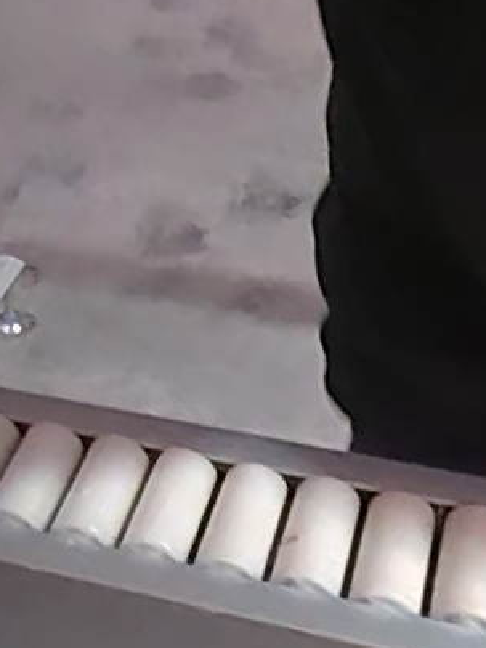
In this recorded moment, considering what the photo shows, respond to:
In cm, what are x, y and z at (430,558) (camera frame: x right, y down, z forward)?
(4.3, 5.4, 23.2)

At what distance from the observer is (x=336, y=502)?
242 mm

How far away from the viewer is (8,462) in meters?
0.26

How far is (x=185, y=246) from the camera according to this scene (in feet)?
7.24

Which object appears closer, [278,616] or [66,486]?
[278,616]

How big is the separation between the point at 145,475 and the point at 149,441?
0.034ft

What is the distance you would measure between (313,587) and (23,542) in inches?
2.71

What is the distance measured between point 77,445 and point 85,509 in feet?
0.07

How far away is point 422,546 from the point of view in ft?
0.77

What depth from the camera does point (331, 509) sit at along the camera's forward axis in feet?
0.79

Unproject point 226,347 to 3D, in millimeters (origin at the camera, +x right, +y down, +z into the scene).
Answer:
(-31, 46, 1985)

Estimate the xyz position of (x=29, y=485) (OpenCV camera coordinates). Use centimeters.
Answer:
(-5.3, 4.0, 24.9)

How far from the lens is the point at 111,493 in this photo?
24.7cm

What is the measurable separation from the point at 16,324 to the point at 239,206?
0.66 m

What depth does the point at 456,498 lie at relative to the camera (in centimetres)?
24.4

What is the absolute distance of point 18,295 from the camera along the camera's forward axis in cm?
191.5

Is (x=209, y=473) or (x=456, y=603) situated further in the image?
(x=209, y=473)

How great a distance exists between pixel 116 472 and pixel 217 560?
0.121 ft

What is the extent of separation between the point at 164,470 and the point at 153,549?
0.077 ft

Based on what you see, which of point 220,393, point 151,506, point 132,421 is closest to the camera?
point 151,506

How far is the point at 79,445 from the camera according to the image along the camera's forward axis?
0.850ft

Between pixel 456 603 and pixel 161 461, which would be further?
pixel 161 461

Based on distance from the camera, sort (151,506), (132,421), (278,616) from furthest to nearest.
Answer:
(132,421), (151,506), (278,616)
